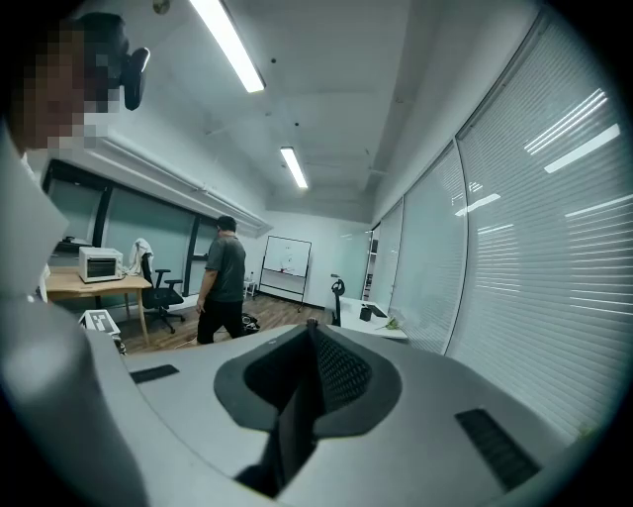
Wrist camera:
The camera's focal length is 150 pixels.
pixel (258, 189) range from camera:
4.039 m
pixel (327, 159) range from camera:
3.062 m
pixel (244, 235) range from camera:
4.057 m
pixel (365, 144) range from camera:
2.387 m
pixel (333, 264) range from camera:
4.174 m
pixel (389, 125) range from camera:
1.851 m
